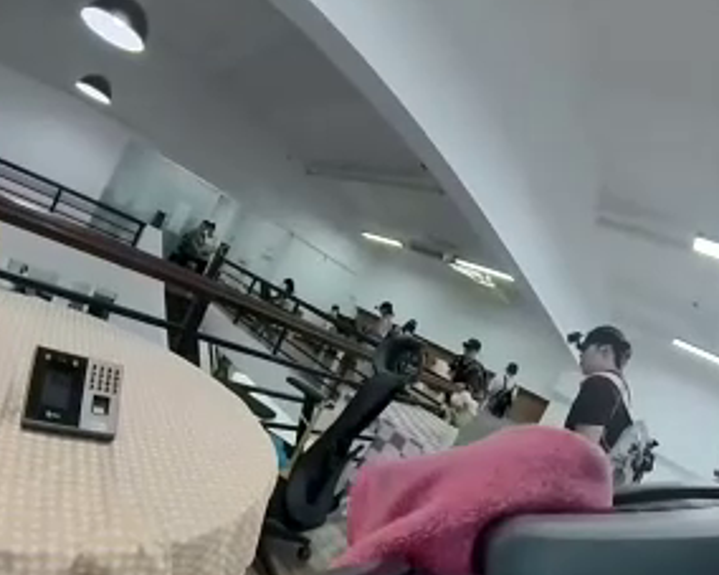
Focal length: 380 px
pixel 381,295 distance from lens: 7.81 m.
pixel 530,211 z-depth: 3.35 m.
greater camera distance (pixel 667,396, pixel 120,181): Pixel 120,181.
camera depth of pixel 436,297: 7.34 m.
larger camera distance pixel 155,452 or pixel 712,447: Pixel 712,447.
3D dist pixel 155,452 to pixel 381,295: 7.22 m.
